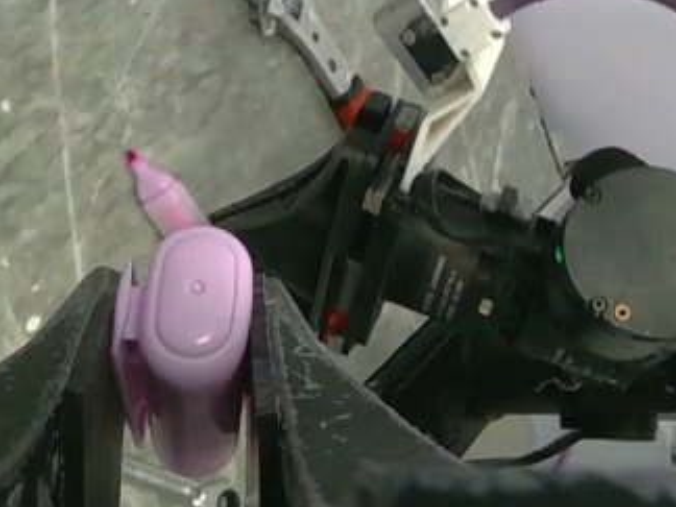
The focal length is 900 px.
Compared with pixel (197, 136), pixel (566, 447) is farther from the lens by 16.9 centimeters.
The range from the camera to pixel (76, 485) is 9.6 centimeters.
Comparing pixel (409, 167) with pixel (147, 316), the nearer to the camera is pixel (147, 316).
The distance from the camera to the chunky pink highlighter cap at pixel (188, 343) is 11.6 centimeters.
The direct distance between the chunky pink highlighter cap at pixel (188, 343) and pixel (197, 136) works out to 35.7 centimeters.
